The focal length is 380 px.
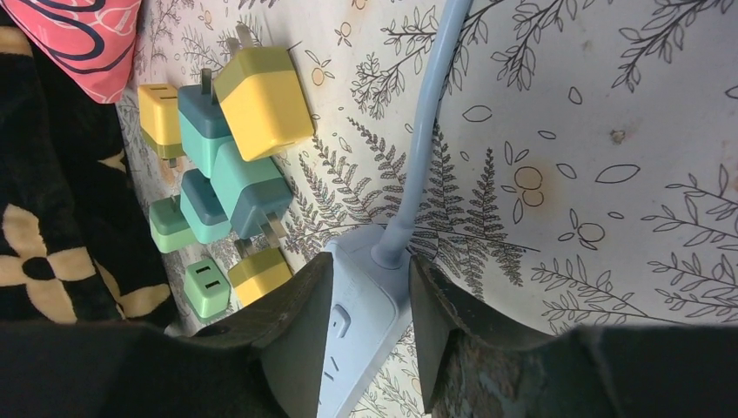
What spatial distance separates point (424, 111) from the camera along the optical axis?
135 mm

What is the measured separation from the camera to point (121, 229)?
46.5cm

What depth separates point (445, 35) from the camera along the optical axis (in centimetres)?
12.2

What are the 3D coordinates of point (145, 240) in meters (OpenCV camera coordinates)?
(-0.290, 0.035, 0.478)

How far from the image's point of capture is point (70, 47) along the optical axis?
0.28m

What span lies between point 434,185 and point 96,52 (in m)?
0.30

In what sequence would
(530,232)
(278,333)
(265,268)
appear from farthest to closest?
1. (265,268)
2. (530,232)
3. (278,333)

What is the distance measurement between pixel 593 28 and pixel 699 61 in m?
0.03

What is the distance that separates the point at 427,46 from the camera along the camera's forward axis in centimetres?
13.0

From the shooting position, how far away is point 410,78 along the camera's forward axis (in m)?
0.14

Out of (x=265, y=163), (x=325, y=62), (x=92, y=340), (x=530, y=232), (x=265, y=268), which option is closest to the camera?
(x=92, y=340)

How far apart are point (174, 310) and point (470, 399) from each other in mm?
548

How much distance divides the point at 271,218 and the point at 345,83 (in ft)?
0.30

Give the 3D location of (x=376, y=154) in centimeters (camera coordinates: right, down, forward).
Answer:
(0.2, -2.5, 16.3)

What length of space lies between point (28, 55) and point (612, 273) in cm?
51.7

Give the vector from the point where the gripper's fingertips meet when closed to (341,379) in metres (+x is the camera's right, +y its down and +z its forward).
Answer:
(-0.014, 0.063, 0.034)

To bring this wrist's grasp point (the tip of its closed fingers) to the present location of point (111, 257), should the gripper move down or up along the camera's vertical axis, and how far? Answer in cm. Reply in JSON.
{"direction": "down", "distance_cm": 3.4}

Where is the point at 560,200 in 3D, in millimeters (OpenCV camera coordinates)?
(57, -4, 114)

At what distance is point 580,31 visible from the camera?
9.8 centimetres

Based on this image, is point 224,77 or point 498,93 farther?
point 224,77

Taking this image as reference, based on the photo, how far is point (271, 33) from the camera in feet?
0.62

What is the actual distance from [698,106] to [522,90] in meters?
0.04

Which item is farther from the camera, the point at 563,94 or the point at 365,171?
the point at 365,171

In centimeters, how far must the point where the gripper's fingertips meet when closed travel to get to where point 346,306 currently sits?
2.7

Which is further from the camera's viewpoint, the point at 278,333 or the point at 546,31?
the point at 546,31

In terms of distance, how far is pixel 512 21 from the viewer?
10.9cm

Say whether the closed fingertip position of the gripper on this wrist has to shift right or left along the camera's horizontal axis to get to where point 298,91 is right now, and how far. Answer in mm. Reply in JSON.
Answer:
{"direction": "left", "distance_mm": 34}
